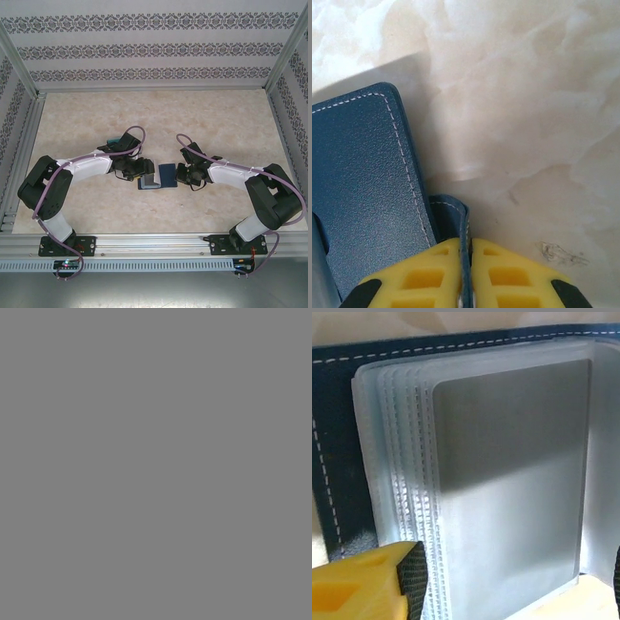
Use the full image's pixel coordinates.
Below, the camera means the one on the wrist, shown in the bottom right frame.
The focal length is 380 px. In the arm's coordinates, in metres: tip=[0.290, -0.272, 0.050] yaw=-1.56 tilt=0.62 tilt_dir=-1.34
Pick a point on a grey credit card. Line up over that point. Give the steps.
Grey credit card: pixel (510, 479)
Where the gripper would land: (479, 521)
Error right in the picture ≈ 0.011 m
Error up in the picture ≈ 0.011 m
Picture right, in the arm's axes = (cos(yaw), sin(yaw)) = (cos(-1.56), sin(-1.56)) = (0.011, -1.000)
Picture up, in the arm's axes = (-sin(yaw), cos(yaw)) = (1.000, 0.011)
Move = error right × picture right + error up × picture up = 0.011 × (0.011, -1.000) + 0.011 × (1.000, 0.011) = (0.011, -0.011) m
Goal = tip + move = (0.290, -0.272) + (0.011, -0.011) = (0.301, -0.283) m
Distance to move = √(0.011² + (-0.011)²) = 0.016 m
Already lined up (within 0.02 m)? 0.016 < 0.02, so yes
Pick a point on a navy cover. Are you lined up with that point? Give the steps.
Navy cover: pixel (324, 441)
Where the gripper would land: (479, 521)
Error right in the picture ≈ -0.035 m
Error up in the picture ≈ 0.028 m
Picture right, in the arm's axes = (cos(yaw), sin(yaw)) = (cos(-1.56), sin(-1.56)) = (0.011, -1.000)
Picture up, in the arm's axes = (-sin(yaw), cos(yaw)) = (1.000, 0.011)
Move = error right × picture right + error up × picture up = -0.035 × (0.011, -1.000) + 0.028 × (1.000, 0.011) = (0.028, 0.035) m
Goal = tip + move = (0.290, -0.272) + (0.028, 0.035) = (0.318, -0.237) m
Distance to move = √(0.028² + 0.035²) = 0.045 m
Lined up (within 0.02 m)? 0.045 ≥ 0.02, so no
